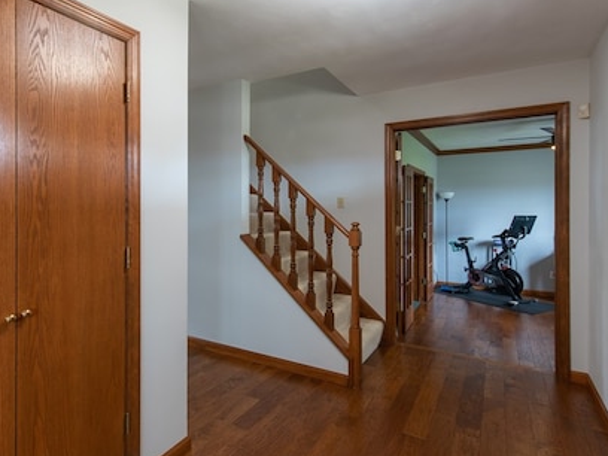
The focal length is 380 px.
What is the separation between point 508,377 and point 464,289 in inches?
128

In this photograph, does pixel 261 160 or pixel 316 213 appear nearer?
pixel 261 160

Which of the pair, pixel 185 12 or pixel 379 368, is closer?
pixel 185 12

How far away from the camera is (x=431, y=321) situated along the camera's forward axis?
470cm

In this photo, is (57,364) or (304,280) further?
(304,280)

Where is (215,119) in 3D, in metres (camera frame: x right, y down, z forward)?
(-0.82, -0.99, 3.32)

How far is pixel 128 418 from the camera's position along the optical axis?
1.66m

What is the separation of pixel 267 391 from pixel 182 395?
908mm

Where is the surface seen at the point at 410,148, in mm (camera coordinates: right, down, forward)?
(1282, -1010, 4883)

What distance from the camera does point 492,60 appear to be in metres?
2.95

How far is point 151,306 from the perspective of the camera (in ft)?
5.76

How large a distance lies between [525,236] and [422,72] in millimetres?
4312

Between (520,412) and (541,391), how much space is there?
43 centimetres

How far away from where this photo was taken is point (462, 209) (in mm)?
6998

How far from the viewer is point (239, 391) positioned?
9.00 feet

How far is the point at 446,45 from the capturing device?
2.64 metres

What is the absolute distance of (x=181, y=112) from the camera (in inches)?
73.2

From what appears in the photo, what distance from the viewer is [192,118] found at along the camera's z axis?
3.42 metres

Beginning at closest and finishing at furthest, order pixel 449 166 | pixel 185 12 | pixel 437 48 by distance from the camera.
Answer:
pixel 185 12 < pixel 437 48 < pixel 449 166

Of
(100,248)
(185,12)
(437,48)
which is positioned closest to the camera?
(100,248)

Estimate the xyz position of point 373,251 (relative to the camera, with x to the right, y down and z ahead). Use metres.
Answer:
(0.63, 0.21, 3.79)

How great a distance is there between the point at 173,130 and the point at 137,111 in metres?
0.25

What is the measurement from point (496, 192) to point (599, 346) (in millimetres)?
4374
